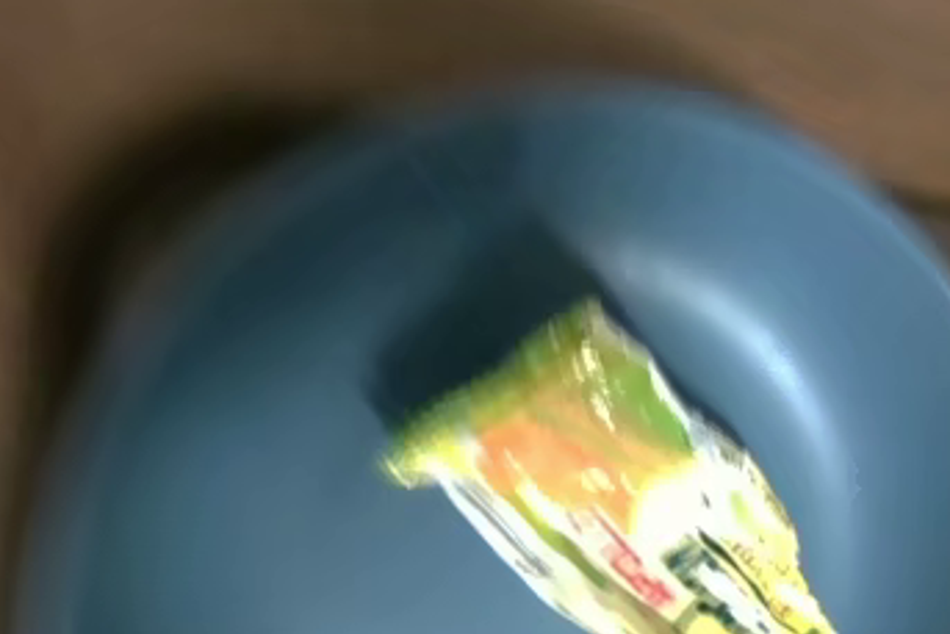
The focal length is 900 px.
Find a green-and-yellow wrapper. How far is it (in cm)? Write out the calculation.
Position in the image: (610, 491)
Edge pixels: (586, 627), (739, 448)
Size in the image = √((739 - 586)² + (627 - 448)²) = 235 px
True size ≈ 5.5 cm
Distance from the camera = focal length × true size / size in the image = 900 × 5.5 / 235 = 21.1 cm
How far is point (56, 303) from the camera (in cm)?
18.6
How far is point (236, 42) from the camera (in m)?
0.202
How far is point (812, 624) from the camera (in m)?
0.222
